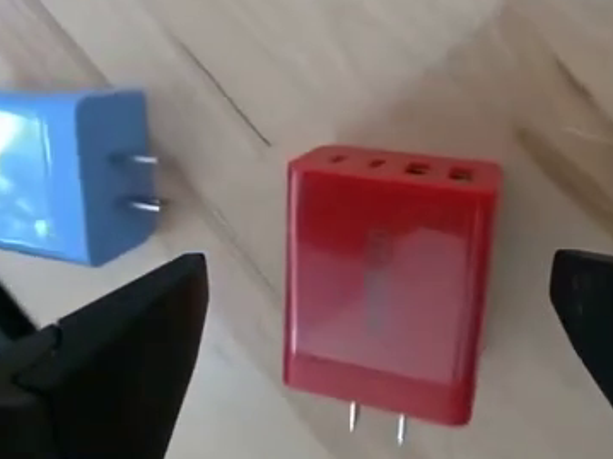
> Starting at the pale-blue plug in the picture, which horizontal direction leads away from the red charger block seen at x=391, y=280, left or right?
left
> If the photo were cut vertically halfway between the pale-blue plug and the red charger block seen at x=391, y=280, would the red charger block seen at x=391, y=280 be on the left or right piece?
right
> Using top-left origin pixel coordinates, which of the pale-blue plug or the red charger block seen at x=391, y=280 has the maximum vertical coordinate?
the red charger block
